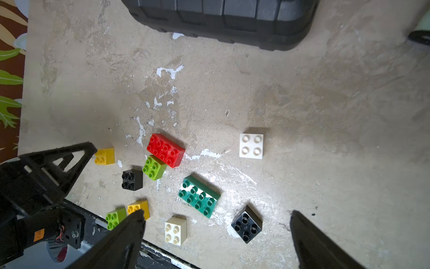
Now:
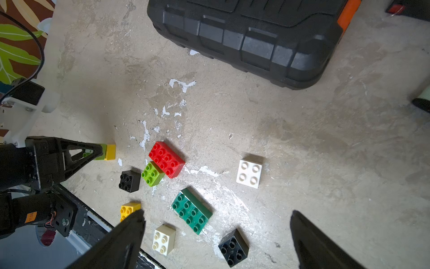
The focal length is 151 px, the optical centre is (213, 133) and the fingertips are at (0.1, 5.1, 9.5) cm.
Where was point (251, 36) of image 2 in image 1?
out of view
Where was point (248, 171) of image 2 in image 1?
[250, 143]
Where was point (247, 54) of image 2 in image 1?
[230, 18]
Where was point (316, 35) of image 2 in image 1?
out of view
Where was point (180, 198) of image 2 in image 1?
[186, 185]
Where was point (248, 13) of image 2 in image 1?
out of view
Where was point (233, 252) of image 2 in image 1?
[246, 227]
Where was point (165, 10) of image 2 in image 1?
out of view
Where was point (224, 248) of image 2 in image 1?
[237, 226]
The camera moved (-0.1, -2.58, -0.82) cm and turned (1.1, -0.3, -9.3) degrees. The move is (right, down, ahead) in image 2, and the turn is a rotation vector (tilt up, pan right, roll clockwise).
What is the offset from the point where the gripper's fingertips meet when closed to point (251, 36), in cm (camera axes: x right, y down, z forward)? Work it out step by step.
Match in image 1: out of view, so can't triangulate
Depth ≈ 17.4 cm
Right of the camera ≈ 4.3 cm
Down from the camera ≈ -10.4 cm
From the fingertips = (right, down, depth) - fingertips = (4.3, -10.4, 17.4) - (0.1, 5.1, 9.5) = (4.2, -15.5, 7.9) cm
Between the fingers? no
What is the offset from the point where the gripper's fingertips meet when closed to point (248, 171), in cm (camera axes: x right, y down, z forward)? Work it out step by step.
Match in image 1: (250, 143)
Lens distortion: small, but non-square pixels can throw off triangulation
Depth ≈ 21.9 cm
Right of the camera ≈ 5.0 cm
Down from the camera ≈ 5.0 cm
From the fingertips = (right, down, depth) - fingertips = (5.0, 5.0, 21.9) - (0.1, 5.1, 9.5) = (4.9, -0.1, 12.4) cm
Between the fingers? no
